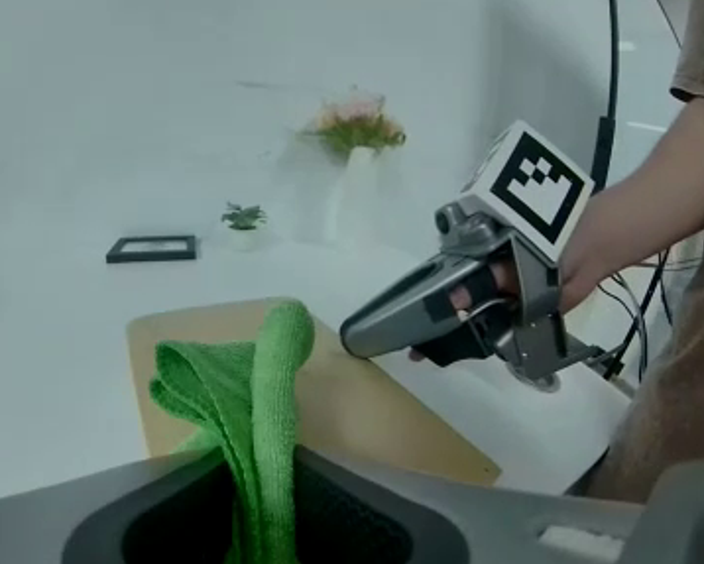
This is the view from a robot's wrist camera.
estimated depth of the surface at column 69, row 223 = 40.8 centimetres
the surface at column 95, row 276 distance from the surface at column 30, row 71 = 43.7 centimetres
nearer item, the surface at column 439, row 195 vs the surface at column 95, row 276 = The surface at column 95, row 276
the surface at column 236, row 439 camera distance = 8.7 centimetres
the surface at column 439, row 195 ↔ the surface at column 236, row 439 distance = 83.1 centimetres
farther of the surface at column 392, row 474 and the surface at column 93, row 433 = The surface at column 93, row 433
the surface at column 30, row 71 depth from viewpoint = 26.7 centimetres
